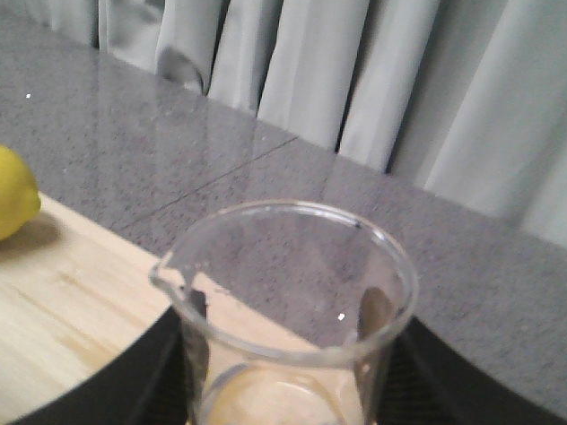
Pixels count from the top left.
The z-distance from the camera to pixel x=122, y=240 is 0.30 metres.
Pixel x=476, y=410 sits 0.07 metres from the camera.
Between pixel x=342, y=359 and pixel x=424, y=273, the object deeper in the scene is pixel x=424, y=273.
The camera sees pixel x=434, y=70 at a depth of 0.47 metres.
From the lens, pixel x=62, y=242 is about 0.28 metres away.
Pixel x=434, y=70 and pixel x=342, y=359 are 0.46 metres apart.
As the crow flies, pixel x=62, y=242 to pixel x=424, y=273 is 0.27 metres.
